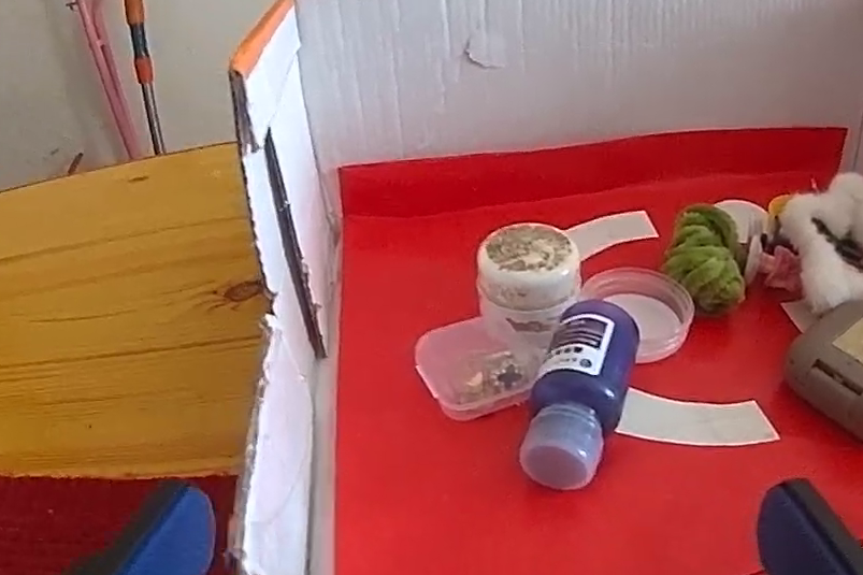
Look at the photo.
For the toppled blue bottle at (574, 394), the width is 1.0 in.
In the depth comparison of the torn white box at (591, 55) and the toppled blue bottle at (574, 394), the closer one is the toppled blue bottle.
